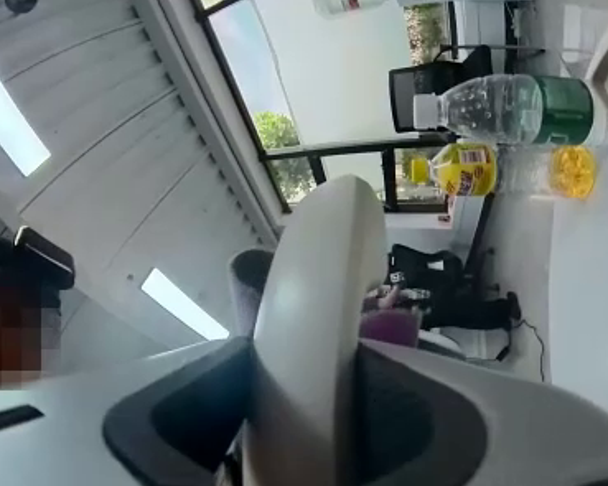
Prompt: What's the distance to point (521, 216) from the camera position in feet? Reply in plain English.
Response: Point (521, 216) appears at a camera distance of 5.1 feet.

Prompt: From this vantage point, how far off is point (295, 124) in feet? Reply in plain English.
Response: The camera is separated from point (295, 124) by 8.4 feet.

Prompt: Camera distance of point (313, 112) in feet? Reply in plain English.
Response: Point (313, 112) appears at a camera distance of 7.8 feet.

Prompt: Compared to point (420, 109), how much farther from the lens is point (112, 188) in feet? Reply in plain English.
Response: Compared with point (420, 109), point (112, 188) is farther from the lens by 4.7 feet.

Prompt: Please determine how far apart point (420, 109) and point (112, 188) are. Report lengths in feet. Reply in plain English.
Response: Taking depth into account, point (420, 109) and point (112, 188) are 7.1 feet apart.

